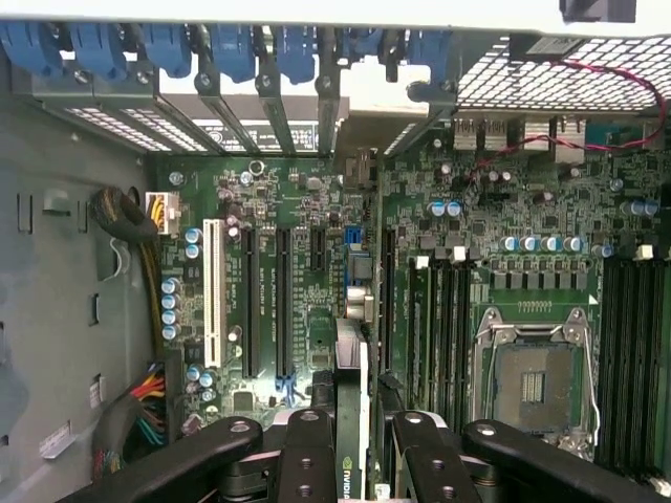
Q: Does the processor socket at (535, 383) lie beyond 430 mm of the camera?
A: no
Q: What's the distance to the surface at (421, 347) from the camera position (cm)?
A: 25.6 cm
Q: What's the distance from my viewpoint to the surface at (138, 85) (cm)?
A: 13.6 cm
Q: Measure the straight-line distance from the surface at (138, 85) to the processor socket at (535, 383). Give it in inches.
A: 10.5 in
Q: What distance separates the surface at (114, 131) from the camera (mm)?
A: 185 mm
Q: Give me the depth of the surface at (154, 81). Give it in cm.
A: 13.7 cm
